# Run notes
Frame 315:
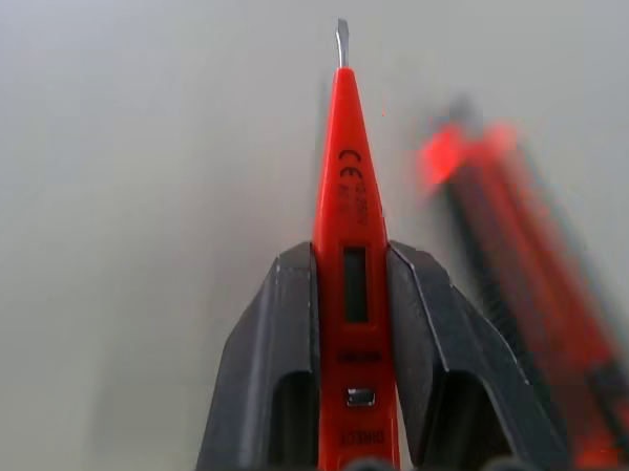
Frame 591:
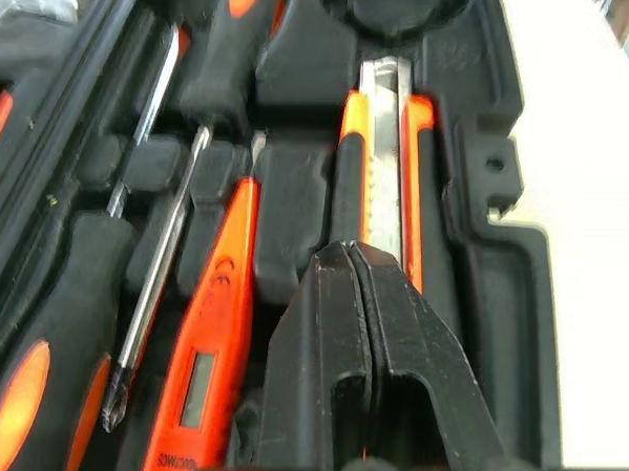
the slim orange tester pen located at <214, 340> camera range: 4 in
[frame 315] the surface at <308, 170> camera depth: 4 in
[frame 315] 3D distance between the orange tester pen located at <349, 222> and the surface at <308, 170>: 1 in
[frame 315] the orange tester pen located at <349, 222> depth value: 4 in
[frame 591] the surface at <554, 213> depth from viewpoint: 5 in
